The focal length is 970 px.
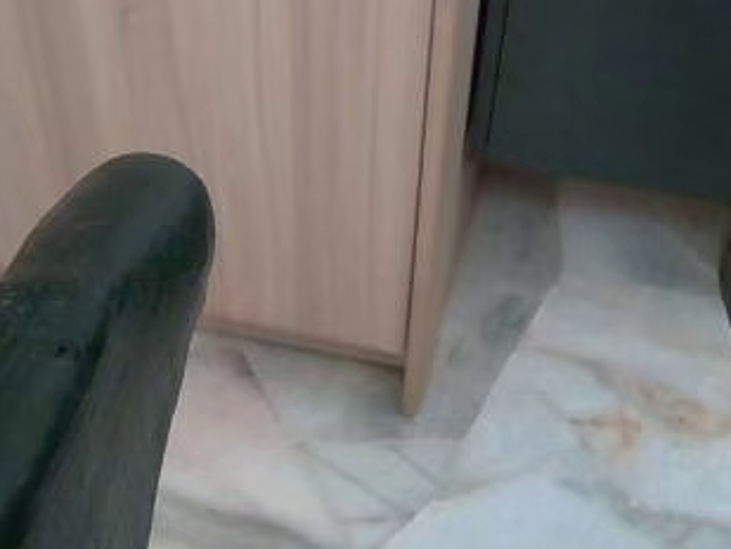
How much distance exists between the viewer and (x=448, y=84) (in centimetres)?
73.6

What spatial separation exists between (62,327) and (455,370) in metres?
1.00

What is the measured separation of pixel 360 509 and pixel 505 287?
345 mm

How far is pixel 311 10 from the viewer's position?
0.71 metres

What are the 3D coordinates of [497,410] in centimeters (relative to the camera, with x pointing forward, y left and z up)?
(102.0, -13.9, -14.1)

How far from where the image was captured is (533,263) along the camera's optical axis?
1.18 meters

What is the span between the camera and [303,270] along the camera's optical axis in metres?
0.90

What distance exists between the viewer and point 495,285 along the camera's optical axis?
1152mm

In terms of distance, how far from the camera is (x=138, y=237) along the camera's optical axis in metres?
0.09

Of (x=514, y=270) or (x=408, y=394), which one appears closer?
(x=408, y=394)

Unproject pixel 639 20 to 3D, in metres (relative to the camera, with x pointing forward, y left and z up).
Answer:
(0.821, -0.242, 0.224)

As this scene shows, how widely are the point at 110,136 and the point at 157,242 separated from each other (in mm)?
792

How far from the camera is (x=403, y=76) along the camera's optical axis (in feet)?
2.39

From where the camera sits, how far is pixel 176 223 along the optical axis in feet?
0.31

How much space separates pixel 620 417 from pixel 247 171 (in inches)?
18.83

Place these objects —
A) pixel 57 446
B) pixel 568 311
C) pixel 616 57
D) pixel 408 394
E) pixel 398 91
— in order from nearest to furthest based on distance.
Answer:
pixel 57 446 → pixel 398 91 → pixel 616 57 → pixel 408 394 → pixel 568 311

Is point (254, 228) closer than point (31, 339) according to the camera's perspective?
No

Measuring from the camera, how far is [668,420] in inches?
40.05

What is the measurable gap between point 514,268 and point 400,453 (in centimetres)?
30.6

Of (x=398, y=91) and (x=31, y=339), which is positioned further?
(x=398, y=91)

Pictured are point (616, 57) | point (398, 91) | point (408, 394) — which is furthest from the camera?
point (408, 394)

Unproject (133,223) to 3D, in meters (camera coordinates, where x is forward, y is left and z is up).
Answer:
(0.089, 0.021, 0.005)

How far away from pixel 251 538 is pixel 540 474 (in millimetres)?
286
